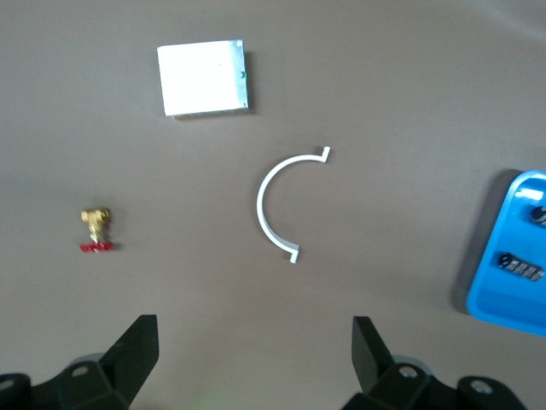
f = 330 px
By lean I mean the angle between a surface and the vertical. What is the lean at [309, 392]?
~90 degrees.
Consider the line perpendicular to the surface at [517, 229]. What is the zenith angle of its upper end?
~1 degree.
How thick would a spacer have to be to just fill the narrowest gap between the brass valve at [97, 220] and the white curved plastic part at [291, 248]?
~258 millimeters.
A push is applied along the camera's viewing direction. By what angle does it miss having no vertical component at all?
~81 degrees.
